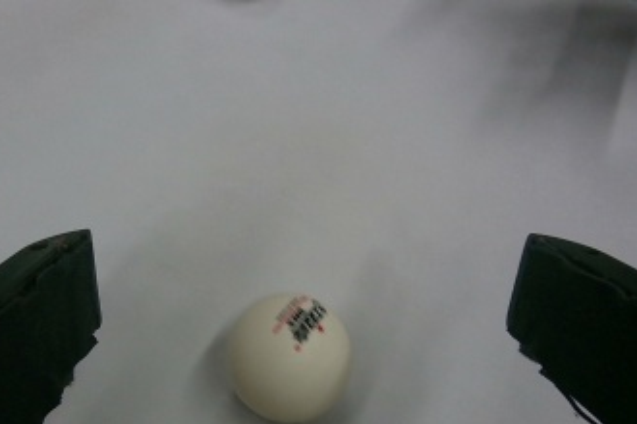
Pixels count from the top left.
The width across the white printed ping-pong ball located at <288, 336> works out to 36 mm.
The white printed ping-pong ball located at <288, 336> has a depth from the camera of 119 mm.
